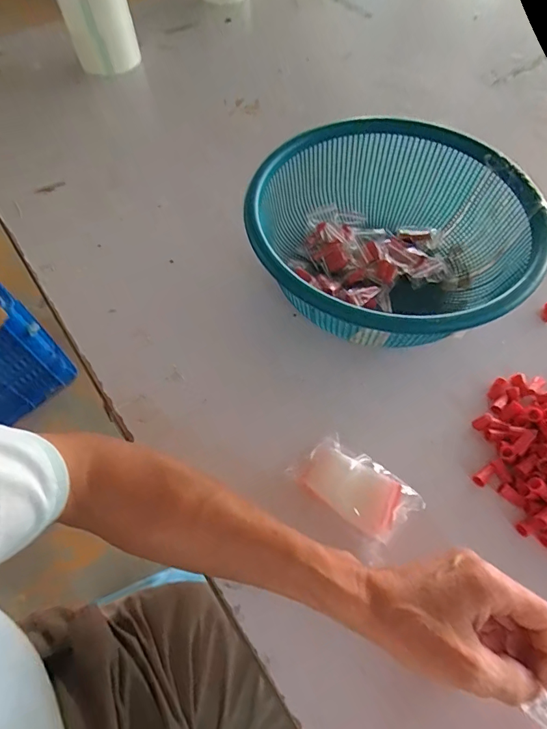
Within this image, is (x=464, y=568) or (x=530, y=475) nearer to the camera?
(x=464, y=568)

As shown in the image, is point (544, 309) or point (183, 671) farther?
point (544, 309)

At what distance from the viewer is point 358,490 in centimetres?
36.4

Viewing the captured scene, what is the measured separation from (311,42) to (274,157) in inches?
29.87

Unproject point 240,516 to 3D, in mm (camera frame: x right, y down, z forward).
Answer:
(-24, 111, 309)

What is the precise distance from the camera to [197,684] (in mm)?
412

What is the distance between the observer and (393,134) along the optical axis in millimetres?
481

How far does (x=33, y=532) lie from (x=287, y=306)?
0.310m

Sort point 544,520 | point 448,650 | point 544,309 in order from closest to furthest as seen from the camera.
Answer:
point 448,650 → point 544,520 → point 544,309

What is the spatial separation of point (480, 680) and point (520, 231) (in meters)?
0.392

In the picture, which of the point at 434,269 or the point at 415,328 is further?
the point at 434,269

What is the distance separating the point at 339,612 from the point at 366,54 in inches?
41.54

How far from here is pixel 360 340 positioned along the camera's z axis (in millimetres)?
405

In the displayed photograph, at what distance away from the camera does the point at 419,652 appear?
25.9cm

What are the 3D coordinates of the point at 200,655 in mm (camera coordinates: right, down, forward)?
(-72, 286, 420)

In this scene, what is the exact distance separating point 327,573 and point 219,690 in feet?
0.778

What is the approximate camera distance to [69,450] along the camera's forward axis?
1.058 feet

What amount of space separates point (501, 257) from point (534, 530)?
0.270 m

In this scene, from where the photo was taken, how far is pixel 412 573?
290 millimetres

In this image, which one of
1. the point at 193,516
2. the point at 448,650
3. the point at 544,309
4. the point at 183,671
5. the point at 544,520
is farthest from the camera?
the point at 544,309

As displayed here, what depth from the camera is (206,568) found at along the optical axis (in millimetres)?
317

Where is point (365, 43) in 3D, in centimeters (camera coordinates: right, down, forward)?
(20.3, -70.6, 88.8)

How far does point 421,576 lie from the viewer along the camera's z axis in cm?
28.5
